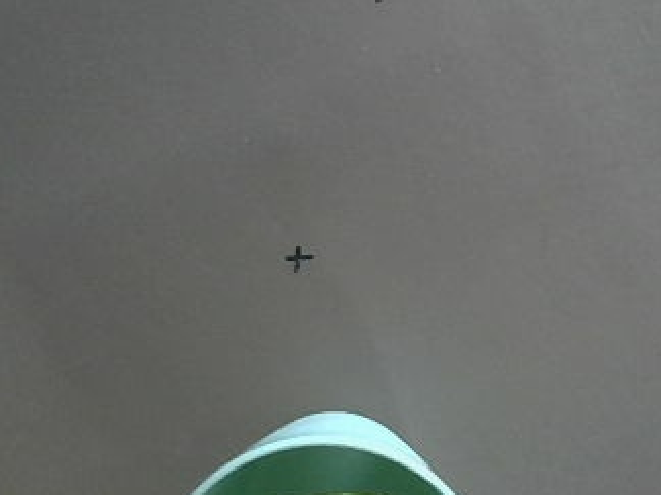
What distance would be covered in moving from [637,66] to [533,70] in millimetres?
33

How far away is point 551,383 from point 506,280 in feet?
0.12

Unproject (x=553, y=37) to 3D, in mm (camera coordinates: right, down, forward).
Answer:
(70, -66, 290)

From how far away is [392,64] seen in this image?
11.48 inches

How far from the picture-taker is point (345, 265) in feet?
0.96

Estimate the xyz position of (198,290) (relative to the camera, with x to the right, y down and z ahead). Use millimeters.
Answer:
(-40, 13, 295)

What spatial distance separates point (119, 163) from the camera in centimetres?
29.5

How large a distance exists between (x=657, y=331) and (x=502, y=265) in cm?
5.3

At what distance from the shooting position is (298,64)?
0.29m

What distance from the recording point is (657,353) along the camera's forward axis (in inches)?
11.43

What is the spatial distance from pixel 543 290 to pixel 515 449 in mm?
50

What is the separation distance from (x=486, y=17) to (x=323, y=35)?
51 mm

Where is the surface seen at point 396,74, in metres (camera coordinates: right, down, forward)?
(0.021, -0.054, 0.292)

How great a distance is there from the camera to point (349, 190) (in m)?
0.29

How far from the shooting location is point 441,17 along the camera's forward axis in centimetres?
29.1

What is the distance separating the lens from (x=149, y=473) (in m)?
0.30

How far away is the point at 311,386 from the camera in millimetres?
294
